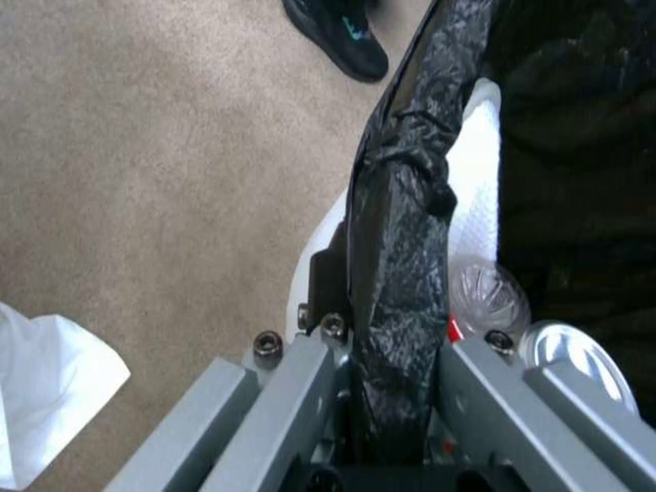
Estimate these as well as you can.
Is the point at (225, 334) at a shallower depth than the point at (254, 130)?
yep
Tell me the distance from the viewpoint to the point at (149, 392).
Looks like 405 mm.
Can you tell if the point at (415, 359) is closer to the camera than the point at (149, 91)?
yep
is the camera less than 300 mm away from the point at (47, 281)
nope
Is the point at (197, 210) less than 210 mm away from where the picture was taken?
nope
